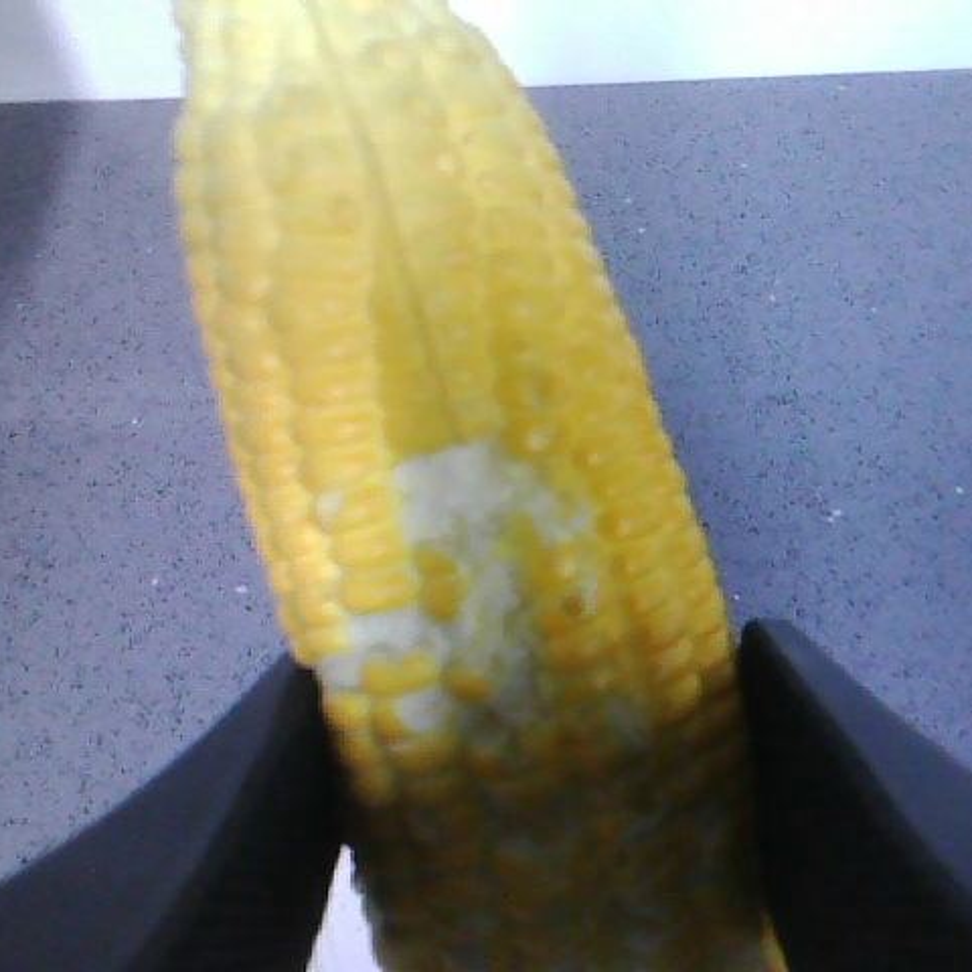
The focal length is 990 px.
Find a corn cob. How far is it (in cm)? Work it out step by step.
Pixel: (444, 403)
Edge pixels: (260, 550), (664, 432)
Apparent size = √((664 - 260)² + (550 - 432)²) = 421 px
True size ≈ 4.3 cm
Depth = focal length · true size / apparent size = 990 · 4.3 / 421 = 10.1 cm
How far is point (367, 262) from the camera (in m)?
0.09
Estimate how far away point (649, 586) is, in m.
0.10
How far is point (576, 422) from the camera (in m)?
0.10
